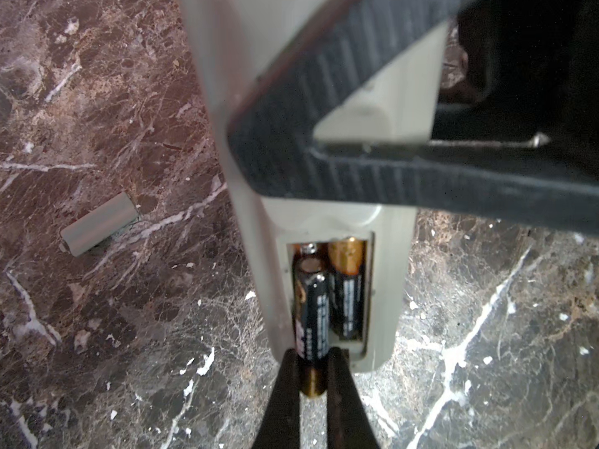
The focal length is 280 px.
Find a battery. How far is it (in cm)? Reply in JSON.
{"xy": [311, 276], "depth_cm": 7.9}
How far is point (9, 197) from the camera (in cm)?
23.9
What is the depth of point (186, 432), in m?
0.214
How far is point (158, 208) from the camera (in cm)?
23.5
